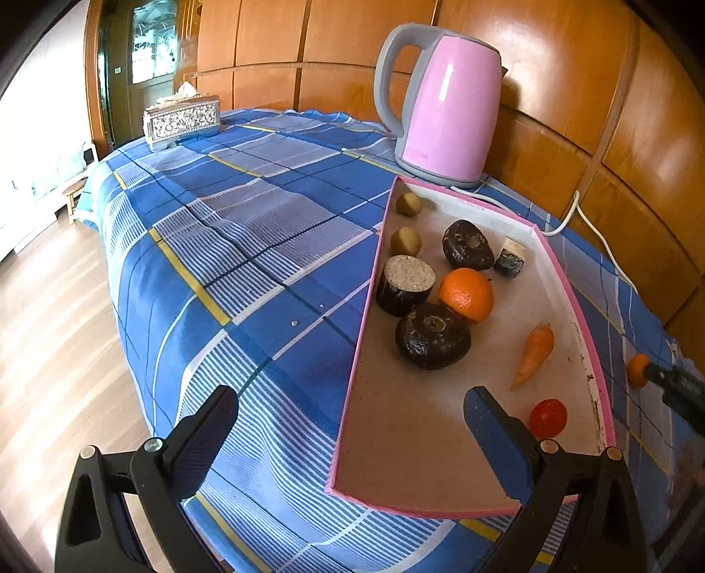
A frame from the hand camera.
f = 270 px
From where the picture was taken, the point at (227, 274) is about 18.2 cm away.
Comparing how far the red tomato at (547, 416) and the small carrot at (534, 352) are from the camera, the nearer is the red tomato.
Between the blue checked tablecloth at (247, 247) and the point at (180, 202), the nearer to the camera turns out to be the blue checked tablecloth at (247, 247).
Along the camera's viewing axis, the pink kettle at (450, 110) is 27.0 cm out.
